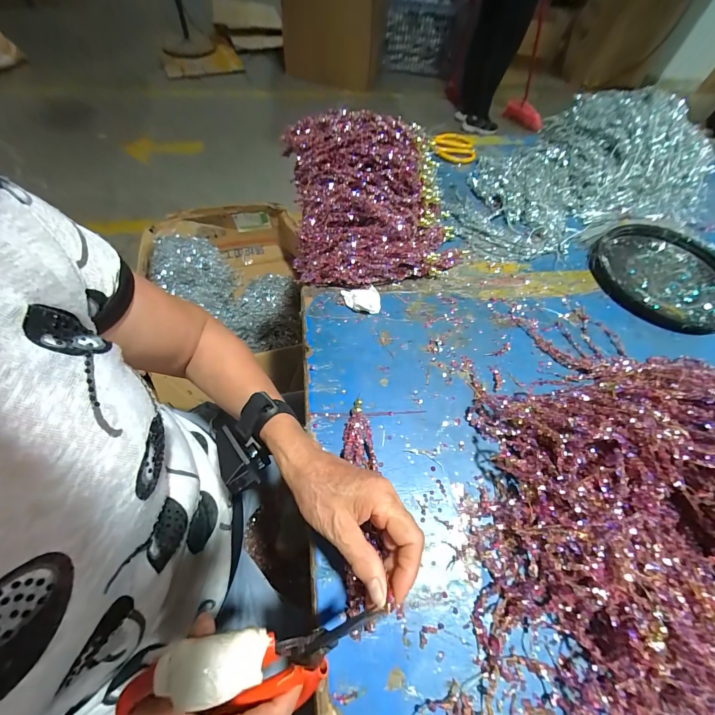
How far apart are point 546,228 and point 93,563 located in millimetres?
695

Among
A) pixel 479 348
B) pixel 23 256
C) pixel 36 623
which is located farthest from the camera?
pixel 479 348

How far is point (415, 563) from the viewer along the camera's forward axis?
0.225m

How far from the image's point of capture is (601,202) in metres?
0.578

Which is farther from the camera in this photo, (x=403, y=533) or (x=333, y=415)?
(x=333, y=415)

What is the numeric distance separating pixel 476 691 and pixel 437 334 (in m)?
0.348

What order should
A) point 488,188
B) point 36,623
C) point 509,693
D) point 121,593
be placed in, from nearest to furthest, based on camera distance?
point 36,623
point 121,593
point 509,693
point 488,188

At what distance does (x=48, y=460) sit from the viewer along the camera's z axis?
0.170 m

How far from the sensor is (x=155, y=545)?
0.834ft

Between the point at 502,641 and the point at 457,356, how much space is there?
283mm

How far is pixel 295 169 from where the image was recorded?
44.5cm

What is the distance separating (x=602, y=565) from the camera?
263mm

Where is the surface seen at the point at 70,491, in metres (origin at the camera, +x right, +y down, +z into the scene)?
(-0.160, 0.075, 0.178)

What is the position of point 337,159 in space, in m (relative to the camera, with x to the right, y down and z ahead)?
(-0.027, -0.266, 0.429)

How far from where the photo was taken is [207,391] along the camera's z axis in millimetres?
355

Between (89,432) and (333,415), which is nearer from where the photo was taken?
(89,432)

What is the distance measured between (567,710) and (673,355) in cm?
43.0

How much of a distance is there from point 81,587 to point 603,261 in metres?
0.687

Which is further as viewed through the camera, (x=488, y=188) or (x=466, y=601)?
(x=488, y=188)

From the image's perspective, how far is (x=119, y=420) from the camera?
8.16 inches

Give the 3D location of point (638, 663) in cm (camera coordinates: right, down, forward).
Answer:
(20.9, 22.7, 23.7)

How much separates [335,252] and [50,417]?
35.1 centimetres

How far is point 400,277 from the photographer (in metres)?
0.476
